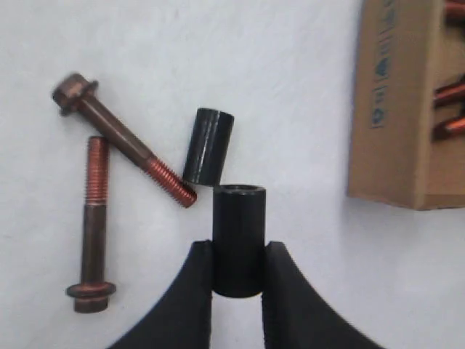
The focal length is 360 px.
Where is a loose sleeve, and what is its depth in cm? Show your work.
Location: (208, 146)
Endpoints: (200, 184), (216, 110)
Apparent size = √((216 − 200)² + (184 − 110)²) = 76 px
Physical size ≈ 3.4 cm
Depth = focal length × physical size ÷ apparent size = 360 × 3.4 ÷ 76 = 16.1 cm
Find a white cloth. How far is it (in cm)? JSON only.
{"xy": [290, 86], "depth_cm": 18.3}
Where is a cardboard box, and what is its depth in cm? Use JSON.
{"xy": [392, 109], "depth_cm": 15.4}
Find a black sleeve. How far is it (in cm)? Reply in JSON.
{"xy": [238, 232], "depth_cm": 10.7}
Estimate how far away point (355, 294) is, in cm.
20.4
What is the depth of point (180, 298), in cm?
8.4
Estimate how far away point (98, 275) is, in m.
0.161
